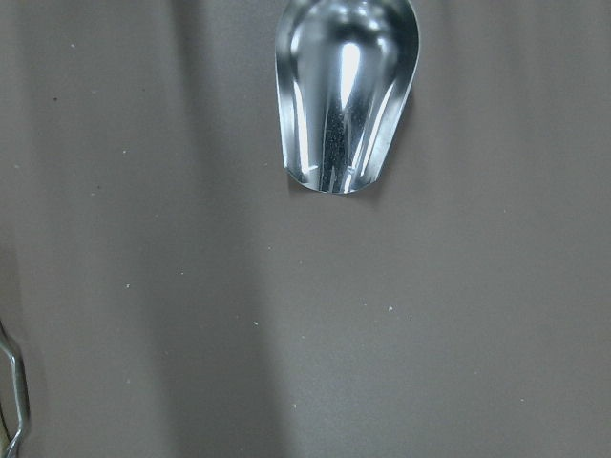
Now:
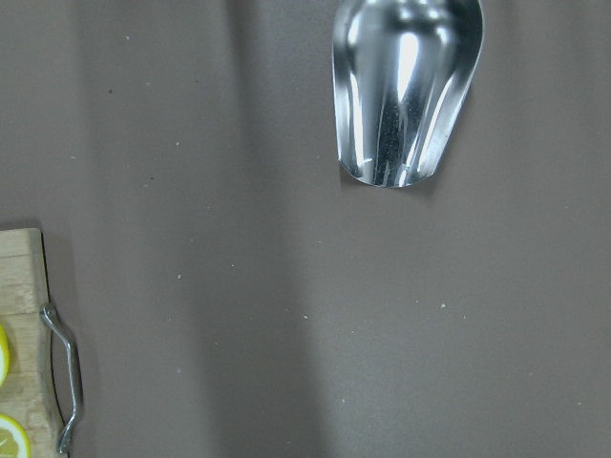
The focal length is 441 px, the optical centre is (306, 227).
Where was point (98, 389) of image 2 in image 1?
[46, 403]
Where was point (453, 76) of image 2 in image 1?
[393, 85]
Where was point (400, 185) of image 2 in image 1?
[346, 191]
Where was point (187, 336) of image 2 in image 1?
[137, 346]
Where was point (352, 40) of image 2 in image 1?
[295, 49]
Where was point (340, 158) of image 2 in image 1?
[286, 166]
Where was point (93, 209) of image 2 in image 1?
[38, 219]
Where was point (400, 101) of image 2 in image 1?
[344, 109]
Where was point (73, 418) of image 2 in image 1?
[18, 434]
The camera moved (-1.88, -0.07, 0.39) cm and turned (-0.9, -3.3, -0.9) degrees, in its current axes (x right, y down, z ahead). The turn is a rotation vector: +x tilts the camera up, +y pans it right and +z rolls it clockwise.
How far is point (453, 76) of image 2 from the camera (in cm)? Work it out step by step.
In image 1: (393, 85)
Lens distortion: small
With the camera's turn undone = (393, 85) rotated by (0.9, 3.3, 0.9) degrees = (423, 77)
Disparity in x = 423 − 453 = -30 px
Pixels from centre = 423 − 306 = 117 px
Depth = (focal length × move right − pixels from centre × move ahead) ÷ disparity = (441 × (-1.88) − 117 × 0.39) ÷ (-30) = (-829.08 − 45.63) ÷ (-30) = -874.71 ÷ (-30) = 29.2 cm
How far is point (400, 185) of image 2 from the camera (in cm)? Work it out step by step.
In image 1: (346, 191)
Lens distortion: small
With the camera's turn undone = (346, 191) rotated by (0.9, 3.3, 0.9) degrees = (372, 185)
Disparity in x = 372 − 400 = -28 px
Pixels from centre = 372 − 306 = 66 px
Depth = (focal length × move right − pixels from centre × move ahead) ÷ disparity = (441 × (-1.88) − 66 × 0.39) ÷ (-28) = (-829.08 − 25.74) ÷ (-28) = -854.82 ÷ (-28) = 30.5 cm
